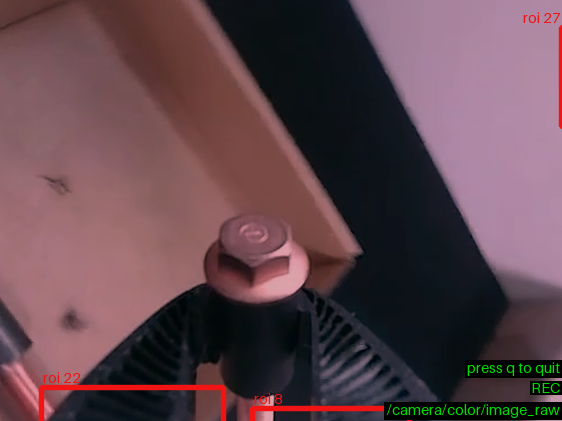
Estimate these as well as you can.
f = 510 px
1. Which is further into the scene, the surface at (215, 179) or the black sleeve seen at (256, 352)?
surface at (215, 179)
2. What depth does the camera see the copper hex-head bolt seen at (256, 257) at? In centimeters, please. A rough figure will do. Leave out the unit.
11
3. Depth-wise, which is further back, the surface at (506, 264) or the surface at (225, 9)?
surface at (506, 264)
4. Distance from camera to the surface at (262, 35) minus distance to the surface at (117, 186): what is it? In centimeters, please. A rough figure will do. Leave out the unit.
6
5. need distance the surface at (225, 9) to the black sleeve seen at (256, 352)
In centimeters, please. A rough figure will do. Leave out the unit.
19
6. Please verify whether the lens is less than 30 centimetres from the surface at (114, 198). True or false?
true
